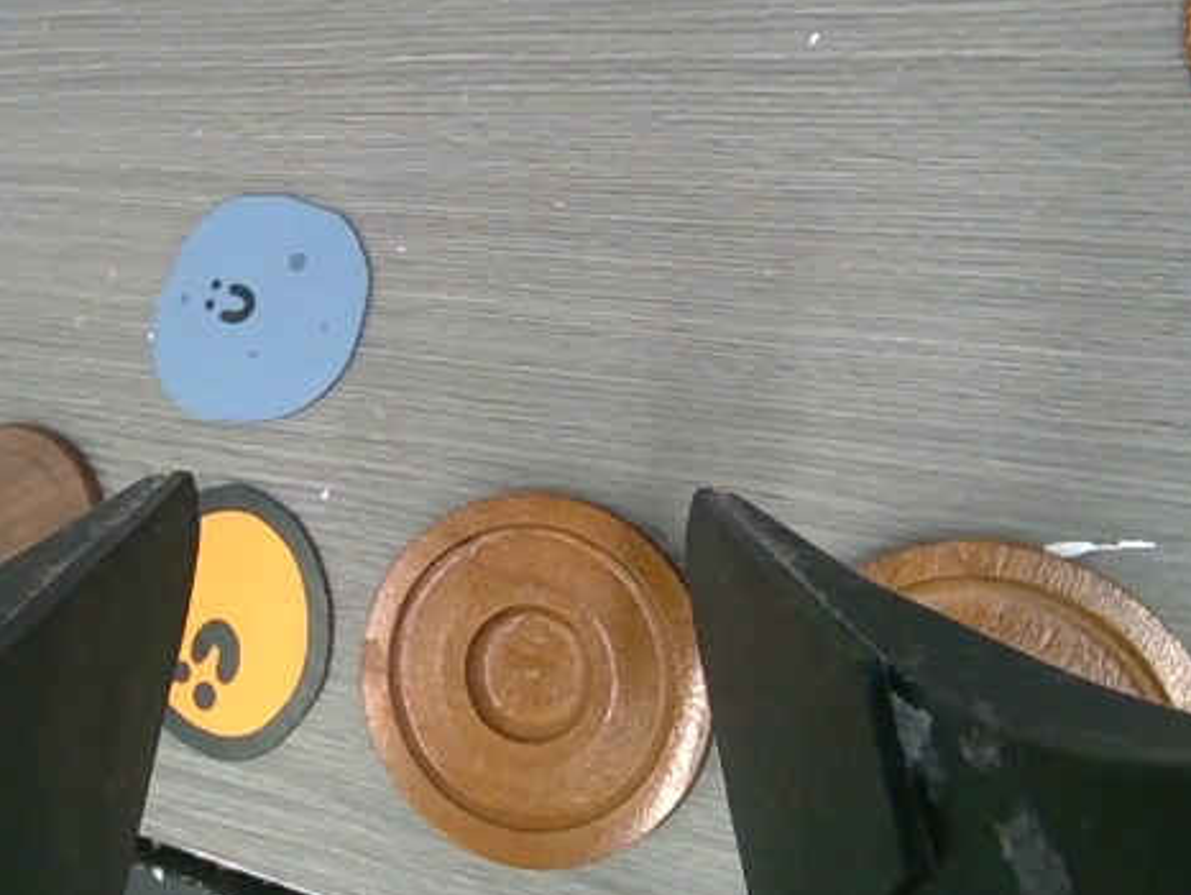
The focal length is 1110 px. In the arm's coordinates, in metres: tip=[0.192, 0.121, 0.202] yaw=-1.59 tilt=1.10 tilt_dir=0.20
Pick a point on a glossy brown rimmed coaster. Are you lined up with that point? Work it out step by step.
Glossy brown rimmed coaster: pixel (532, 671)
Spot straight below the gripper: (696, 544)
Gap right in the image ~ -0.049 m
Gap up in the image ~ -0.037 m
Image right, in the arm's axes = (cos(yaw), sin(yaw)) = (cos(-1.59), sin(-1.59)) = (-0.019, -1.000)
Image up, in the arm's axes = (-sin(yaw), cos(yaw)) = (1.000, -0.019)
Move = gap right * image right + gap up * image up = -0.049 * (-0.019, -1.000) + (-0.037) * (1.000, -0.019) = (-0.036, 0.050) m
Goal = tip + move = (0.192, 0.121) + (-0.036, 0.050) = (0.156, 0.171) m
Length of the move = sqrt((-0.036)**2 + 0.050**2) = 0.062 m
Lined up (within 0.02 m)? 0.062 >= 0.02, so no
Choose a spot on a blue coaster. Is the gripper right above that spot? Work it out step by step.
Blue coaster: pixel (269, 274)
Spot straight below the gripper: (696, 544)
Gap right in the image ~ -0.146 m
Gap up in the image ~ 0.095 m
Image right, in the arm's axes = (cos(yaw), sin(yaw)) = (cos(-1.59), sin(-1.59)) = (-0.019, -1.000)
Image up, in the arm's axes = (-sin(yaw), cos(yaw)) = (1.000, -0.019)
Move = gap right * image right + gap up * image up = -0.146 * (-0.019, -1.000) + 0.095 * (1.000, -0.019) = (0.098, 0.144) m
Goal = tip + move = (0.192, 0.121) + (0.098, 0.144) = (0.290, 0.265) m
Length of the move = sqrt(0.098**2 + 0.144**2) = 0.174 m
Lined up (within 0.02 m)? 0.174 >= 0.02, so no
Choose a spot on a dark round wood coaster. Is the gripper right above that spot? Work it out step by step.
Dark round wood coaster: pixel (14, 487)
Spot straight below the gripper: (696, 544)
Gap right in the image ~ -0.253 m
Gap up in the image ~ 0.022 m
Image right, in the arm's axes = (cos(yaw), sin(yaw)) = (cos(-1.59), sin(-1.59)) = (-0.019, -1.000)
Image up, in the arm's axes = (-sin(yaw), cos(yaw)) = (1.000, -0.019)
Move = gap right * image right + gap up * image up = -0.253 * (-0.019, -1.000) + 0.022 * (1.000, -0.019) = (0.027, 0.253) m
Goal = tip + move = (0.192, 0.121) + (0.027, 0.253) = (0.219, 0.374) m
Length of the move = sqrt(0.027**2 + 0.253**2) = 0.254 m
Lined up (within 0.02 m)? 0.254 >= 0.02, so no
